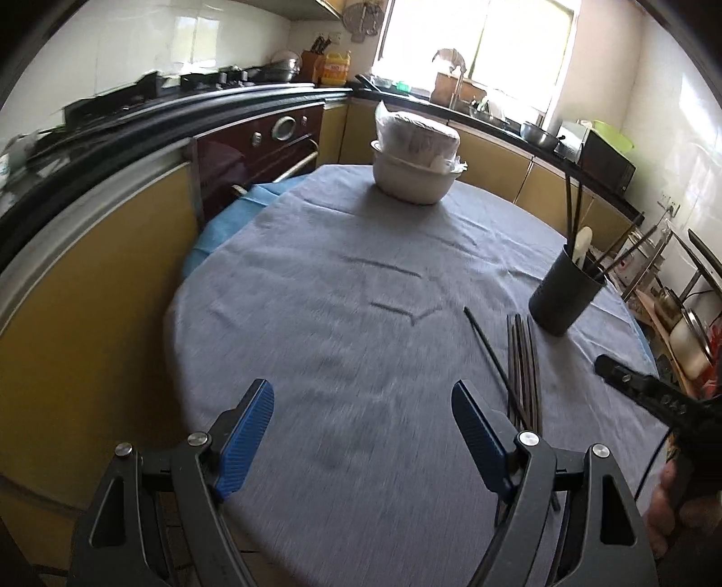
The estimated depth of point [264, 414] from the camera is 10.3 cm.
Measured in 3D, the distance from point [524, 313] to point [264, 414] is 34.3 cm.
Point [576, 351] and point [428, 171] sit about 35.9 cm from each other.
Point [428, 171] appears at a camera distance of 40.7 cm.
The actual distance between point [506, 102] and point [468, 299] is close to 172.3 cm.
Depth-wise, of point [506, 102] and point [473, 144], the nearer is point [473, 144].
